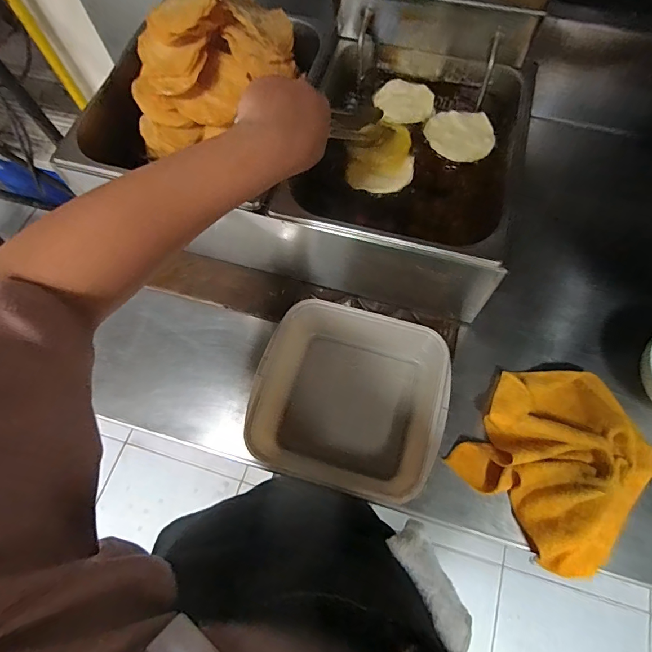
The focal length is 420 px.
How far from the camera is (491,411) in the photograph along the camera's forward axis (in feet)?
1.602

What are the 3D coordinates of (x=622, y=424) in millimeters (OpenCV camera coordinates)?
(339, 112, 471)

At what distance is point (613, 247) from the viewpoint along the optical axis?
2.091ft

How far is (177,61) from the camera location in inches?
18.30

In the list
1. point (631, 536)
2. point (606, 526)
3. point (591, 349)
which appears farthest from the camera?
point (591, 349)

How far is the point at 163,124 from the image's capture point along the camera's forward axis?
53.3 cm

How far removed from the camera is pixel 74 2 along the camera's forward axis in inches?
37.57

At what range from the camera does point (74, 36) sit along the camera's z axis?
1.022 meters

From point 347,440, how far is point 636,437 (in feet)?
1.077

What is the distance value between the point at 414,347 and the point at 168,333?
0.335 m

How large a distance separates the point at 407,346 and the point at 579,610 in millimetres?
1203

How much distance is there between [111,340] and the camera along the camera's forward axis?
59.4 cm

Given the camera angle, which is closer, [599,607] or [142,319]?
[142,319]

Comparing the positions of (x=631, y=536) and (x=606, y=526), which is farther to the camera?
(x=631, y=536)

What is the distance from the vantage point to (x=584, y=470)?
0.472 meters

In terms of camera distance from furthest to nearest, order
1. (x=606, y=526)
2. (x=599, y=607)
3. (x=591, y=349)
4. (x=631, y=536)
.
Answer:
(x=599, y=607) → (x=591, y=349) → (x=631, y=536) → (x=606, y=526)

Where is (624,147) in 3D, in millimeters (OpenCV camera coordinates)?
(448, -267, 610)

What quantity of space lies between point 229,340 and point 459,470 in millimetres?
331

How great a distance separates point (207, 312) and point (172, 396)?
0.393ft

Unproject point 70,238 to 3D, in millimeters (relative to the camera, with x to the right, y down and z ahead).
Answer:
(-155, -53, 260)

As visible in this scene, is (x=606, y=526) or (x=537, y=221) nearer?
(x=606, y=526)

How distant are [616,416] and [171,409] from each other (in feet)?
1.779

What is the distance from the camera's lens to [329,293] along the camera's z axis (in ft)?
1.968
